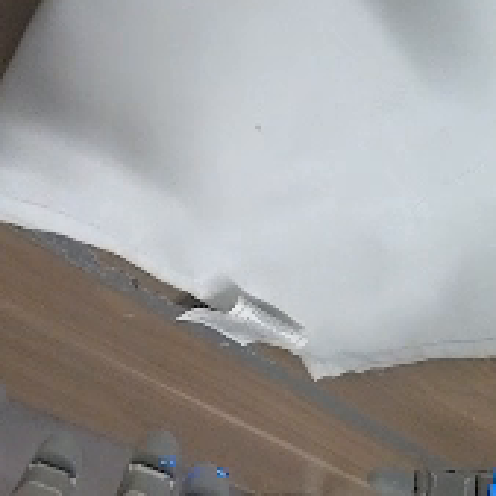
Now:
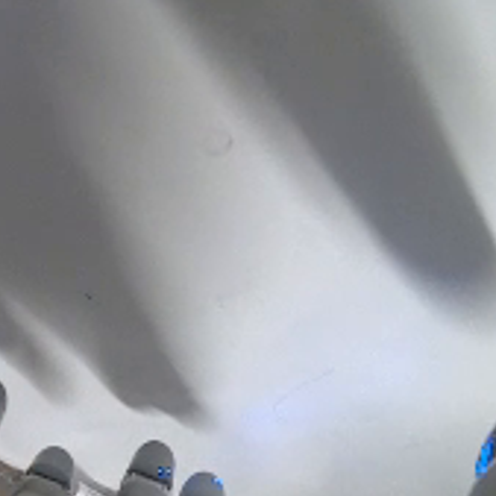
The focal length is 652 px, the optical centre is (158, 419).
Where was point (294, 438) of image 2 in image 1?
[427, 239]
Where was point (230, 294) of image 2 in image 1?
[379, 113]
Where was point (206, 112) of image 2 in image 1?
out of view
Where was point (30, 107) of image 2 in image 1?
out of view
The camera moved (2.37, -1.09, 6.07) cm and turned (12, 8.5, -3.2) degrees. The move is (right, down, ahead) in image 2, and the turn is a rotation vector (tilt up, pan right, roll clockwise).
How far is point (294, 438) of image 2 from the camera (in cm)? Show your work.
Match in image 1: (427, 239)
Lens distortion: small, but non-square pixels can throw off triangulation
Estimated depth ≈ 23.3 cm
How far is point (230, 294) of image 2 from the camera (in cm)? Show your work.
Match in image 1: (379, 113)
Lens distortion: small, but non-square pixels can throw off triangulation
Estimated depth ≈ 18.1 cm
